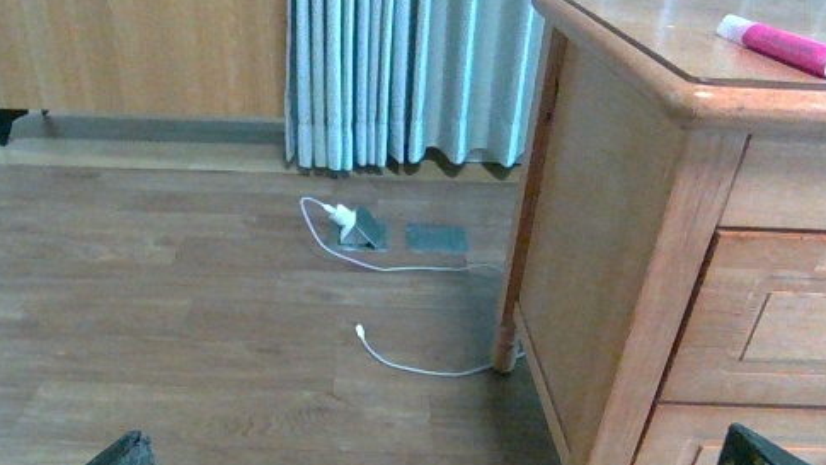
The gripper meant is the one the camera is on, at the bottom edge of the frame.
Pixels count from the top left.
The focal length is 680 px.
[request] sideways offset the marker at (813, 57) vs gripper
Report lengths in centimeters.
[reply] Looks like 26.6 centimeters right.
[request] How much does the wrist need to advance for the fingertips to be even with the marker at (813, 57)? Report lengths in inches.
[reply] 14.1 inches.
